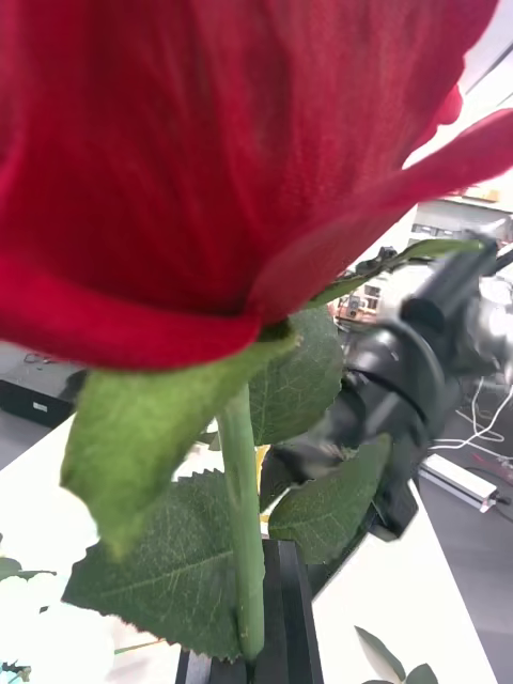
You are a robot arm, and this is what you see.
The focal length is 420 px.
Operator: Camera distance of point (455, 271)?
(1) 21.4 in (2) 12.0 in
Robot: 2
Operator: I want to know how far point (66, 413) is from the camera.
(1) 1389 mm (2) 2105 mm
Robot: 2
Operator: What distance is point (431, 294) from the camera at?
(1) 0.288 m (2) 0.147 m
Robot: 1
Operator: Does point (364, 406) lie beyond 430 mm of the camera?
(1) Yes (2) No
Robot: 2
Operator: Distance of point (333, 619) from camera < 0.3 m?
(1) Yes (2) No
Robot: 2
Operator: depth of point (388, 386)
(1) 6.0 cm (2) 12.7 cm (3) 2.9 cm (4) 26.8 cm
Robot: 4
